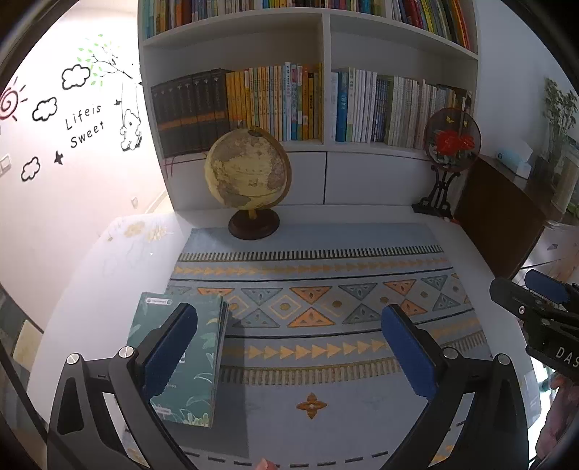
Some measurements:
which is nearer, point [244, 123] or point [240, 155]
Return JSON. -> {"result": "point [240, 155]"}
Depth check: which is nearer the camera, point [285, 75] or point [283, 393]? Return JSON. -> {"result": "point [283, 393]"}
When you look at this photo, can you tell me which of the two, point [375, 209] or point [181, 261], is positioned farther away from the camera that took it? Return JSON. -> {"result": "point [375, 209]"}
